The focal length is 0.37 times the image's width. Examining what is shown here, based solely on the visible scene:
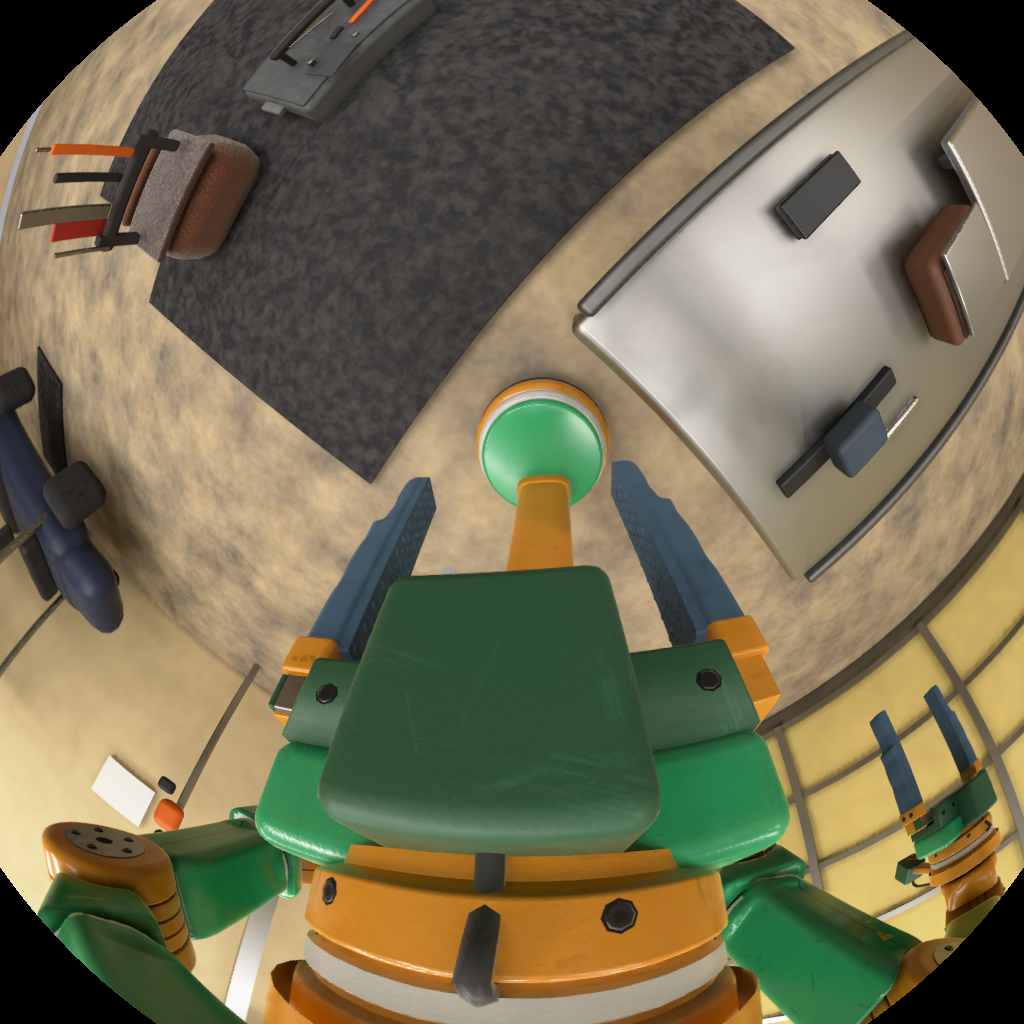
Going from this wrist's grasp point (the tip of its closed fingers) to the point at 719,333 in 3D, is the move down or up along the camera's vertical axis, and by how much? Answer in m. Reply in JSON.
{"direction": "up", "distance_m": 0.189}

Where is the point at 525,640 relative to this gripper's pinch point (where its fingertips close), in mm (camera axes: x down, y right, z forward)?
(26, -3, -129)

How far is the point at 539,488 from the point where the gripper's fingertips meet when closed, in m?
0.87

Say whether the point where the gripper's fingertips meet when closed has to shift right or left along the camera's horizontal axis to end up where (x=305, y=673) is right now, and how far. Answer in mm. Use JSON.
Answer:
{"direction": "left", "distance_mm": 51}

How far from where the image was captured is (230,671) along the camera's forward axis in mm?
2450

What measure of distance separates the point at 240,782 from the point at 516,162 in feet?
13.08

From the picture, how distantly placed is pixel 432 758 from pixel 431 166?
4.329ft

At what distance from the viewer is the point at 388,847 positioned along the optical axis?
3.0 cm

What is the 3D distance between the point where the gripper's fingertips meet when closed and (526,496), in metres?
0.84

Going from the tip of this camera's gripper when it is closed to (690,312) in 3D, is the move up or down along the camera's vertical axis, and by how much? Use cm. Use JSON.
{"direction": "up", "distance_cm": 20.7}

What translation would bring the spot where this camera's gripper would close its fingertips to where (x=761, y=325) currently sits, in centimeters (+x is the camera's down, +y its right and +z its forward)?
(-20.4, 28.6, 16.3)

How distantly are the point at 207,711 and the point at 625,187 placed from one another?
4.07 meters

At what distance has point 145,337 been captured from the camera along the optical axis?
1080 mm

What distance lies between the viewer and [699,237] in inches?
11.57

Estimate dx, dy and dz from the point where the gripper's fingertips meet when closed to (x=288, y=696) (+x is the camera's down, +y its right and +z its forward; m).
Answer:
(0.053, -0.053, -0.103)

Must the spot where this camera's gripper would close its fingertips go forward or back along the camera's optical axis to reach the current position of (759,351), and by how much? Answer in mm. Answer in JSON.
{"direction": "forward", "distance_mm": 180}

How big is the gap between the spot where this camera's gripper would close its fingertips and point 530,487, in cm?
87.9

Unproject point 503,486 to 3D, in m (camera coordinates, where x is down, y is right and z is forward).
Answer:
(-0.076, -0.025, 1.119)

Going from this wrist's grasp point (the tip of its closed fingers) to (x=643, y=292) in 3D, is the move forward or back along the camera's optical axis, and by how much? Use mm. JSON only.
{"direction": "forward", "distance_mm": 169}

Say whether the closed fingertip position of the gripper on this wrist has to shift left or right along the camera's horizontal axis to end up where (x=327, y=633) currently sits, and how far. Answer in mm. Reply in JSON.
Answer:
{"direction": "left", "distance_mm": 51}
